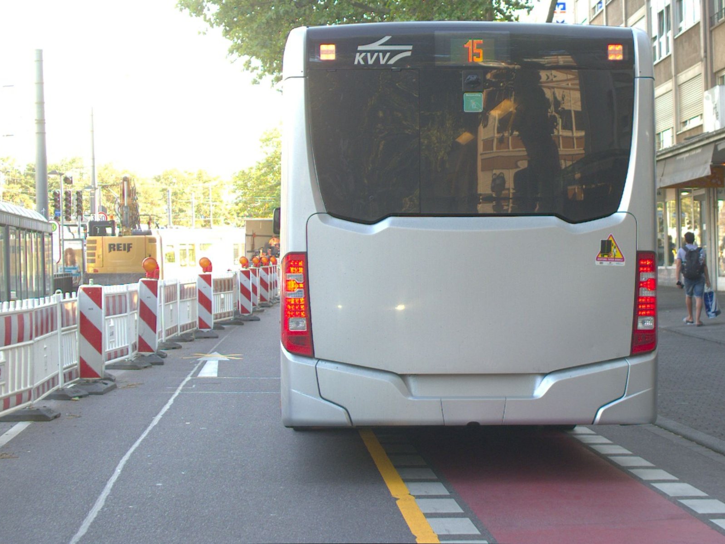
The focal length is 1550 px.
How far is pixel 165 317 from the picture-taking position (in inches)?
857

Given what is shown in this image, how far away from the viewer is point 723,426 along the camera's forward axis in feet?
44.7

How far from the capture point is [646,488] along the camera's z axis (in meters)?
10.3

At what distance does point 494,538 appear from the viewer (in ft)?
27.5

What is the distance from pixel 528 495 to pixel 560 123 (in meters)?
2.36

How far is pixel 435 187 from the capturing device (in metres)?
9.83

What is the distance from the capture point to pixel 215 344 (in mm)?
26119

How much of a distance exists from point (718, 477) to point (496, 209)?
2.62m

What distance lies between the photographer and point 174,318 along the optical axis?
25.0 m

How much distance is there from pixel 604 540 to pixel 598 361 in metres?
1.79

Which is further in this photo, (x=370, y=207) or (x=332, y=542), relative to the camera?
(x=370, y=207)

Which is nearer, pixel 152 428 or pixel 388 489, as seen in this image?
pixel 388 489

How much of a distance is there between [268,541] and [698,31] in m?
37.8

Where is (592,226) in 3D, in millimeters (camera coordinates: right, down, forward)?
(1474, -290, 9951)

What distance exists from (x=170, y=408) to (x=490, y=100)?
266 inches

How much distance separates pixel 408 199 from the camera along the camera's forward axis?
983cm

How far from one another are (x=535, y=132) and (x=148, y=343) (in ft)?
40.5

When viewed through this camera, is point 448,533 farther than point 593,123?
No

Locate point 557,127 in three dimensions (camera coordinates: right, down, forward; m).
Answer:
(1.24, -0.91, 9.90)

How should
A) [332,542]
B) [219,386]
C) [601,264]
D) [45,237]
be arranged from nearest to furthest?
[332,542] < [601,264] < [219,386] < [45,237]

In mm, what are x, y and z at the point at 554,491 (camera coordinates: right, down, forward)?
(1235, 1400, 9987)

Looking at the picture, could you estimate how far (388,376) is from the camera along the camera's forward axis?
984cm

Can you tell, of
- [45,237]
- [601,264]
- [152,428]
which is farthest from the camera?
[45,237]
